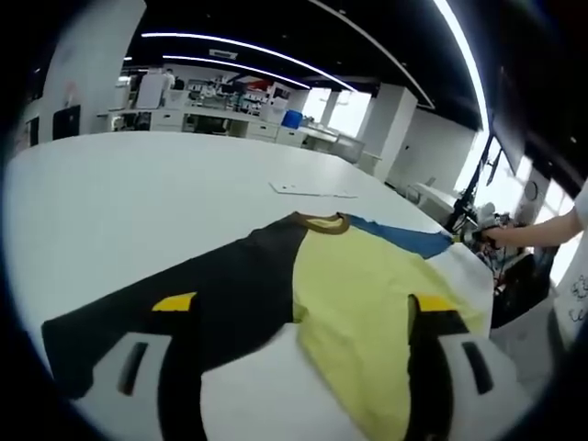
The spot at (333, 284) appears at a camera distance of 0.25 m.
Measured in 3D, the distance from the spot at (264, 128) to the spot at (415, 130) is 4.31 m.
Looking through the camera, the spot at (415, 130) is about 4.26 m away.
Looking through the camera, the spot at (305, 76) is about 5.70 m away.
The distance from the camera to the spot at (401, 123) is 3.79 m.
The distance from the spot at (300, 96) to the spot at (333, 284) is 7.85 m.
Comparing the spot at (324, 157) with the spot at (300, 96), the nearer to the camera is the spot at (324, 157).
Measured point to point, the spot at (401, 123) and the spot at (305, 76) are 4.08 m apart.
